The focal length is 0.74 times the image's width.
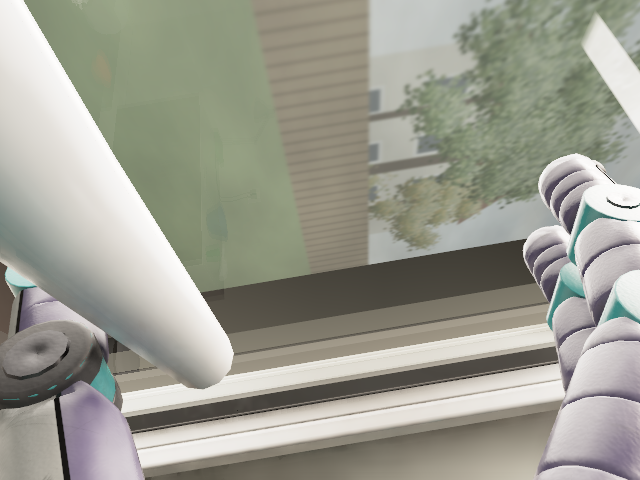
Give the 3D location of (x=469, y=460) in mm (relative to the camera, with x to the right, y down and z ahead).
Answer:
(172, 254, 554)

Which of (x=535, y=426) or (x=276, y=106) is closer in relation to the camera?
(x=535, y=426)

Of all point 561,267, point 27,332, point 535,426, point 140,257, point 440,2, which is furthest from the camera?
point 440,2

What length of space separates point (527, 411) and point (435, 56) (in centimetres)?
200.2

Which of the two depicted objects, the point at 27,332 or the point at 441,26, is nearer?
the point at 27,332

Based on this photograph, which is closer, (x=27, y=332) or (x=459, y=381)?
(x=27, y=332)

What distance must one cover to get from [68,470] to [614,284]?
8.0 centimetres

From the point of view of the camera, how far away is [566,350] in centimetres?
9.2

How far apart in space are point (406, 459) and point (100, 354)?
21.70 inches

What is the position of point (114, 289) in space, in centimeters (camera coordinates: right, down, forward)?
(-2.6, 0.6, 6.1)

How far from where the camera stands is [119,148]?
241.5 centimetres

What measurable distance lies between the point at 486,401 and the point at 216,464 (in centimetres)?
29.5

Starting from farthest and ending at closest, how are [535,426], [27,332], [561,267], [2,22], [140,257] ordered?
[535,426] > [561,267] > [27,332] > [140,257] > [2,22]

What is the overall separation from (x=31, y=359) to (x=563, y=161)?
11.0 centimetres

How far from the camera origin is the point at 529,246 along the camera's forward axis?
0.390 ft

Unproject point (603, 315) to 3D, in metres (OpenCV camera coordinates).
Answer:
(0.043, 0.012, 0.073)

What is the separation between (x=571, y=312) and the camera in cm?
9.6

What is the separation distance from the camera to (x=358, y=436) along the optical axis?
1.634 ft

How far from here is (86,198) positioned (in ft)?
0.160

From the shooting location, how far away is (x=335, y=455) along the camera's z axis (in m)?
0.569

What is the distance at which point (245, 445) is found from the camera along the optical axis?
48.8cm

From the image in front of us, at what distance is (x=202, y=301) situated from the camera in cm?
9.1

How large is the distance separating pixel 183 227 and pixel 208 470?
2.631 meters
